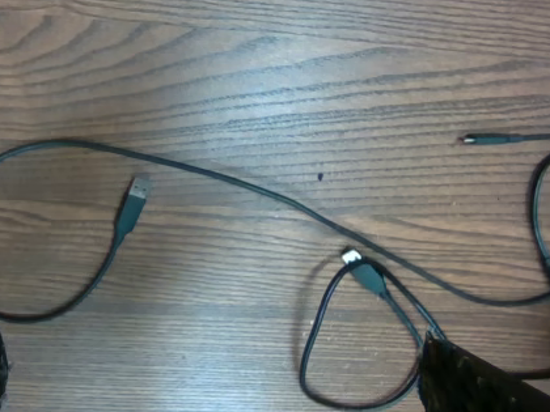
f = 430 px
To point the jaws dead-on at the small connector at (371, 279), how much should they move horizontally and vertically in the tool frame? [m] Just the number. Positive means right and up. (0.113, -0.117)
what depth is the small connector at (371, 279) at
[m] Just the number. 0.318
